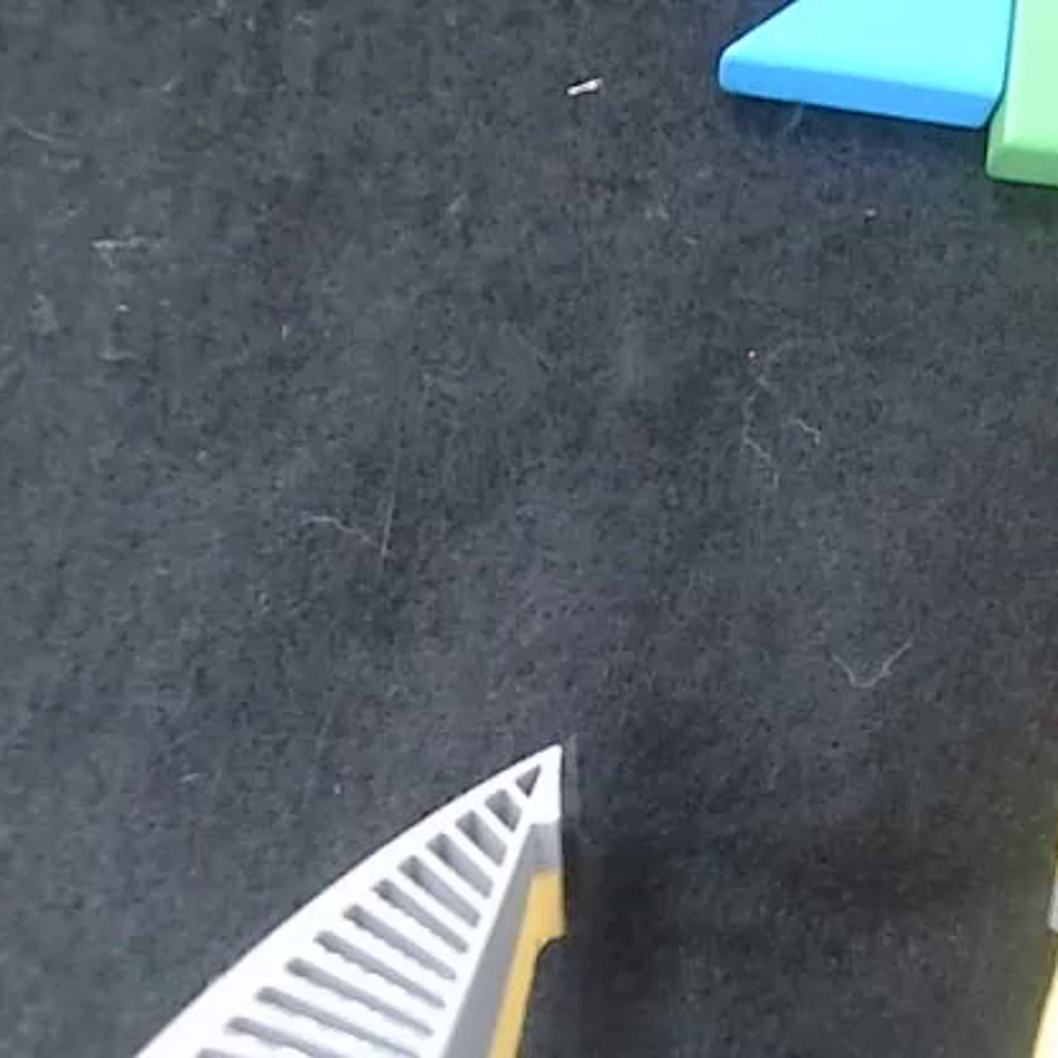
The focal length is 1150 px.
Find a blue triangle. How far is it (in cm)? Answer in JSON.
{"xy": [927, 62], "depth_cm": 13.8}
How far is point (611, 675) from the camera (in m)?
0.14
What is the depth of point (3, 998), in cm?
13.4
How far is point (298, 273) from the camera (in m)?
0.14
